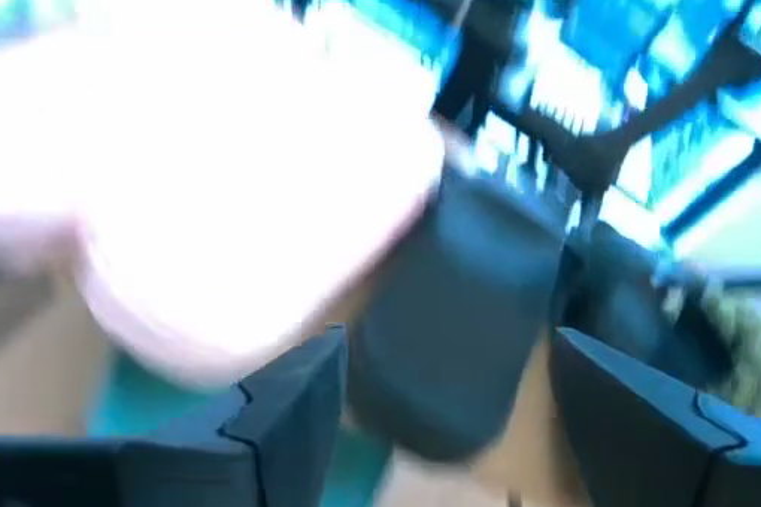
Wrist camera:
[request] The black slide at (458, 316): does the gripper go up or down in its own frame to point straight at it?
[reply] Down
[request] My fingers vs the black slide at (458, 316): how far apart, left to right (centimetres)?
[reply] Right: 1 centimetre
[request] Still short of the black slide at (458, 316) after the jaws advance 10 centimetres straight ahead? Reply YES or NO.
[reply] NO
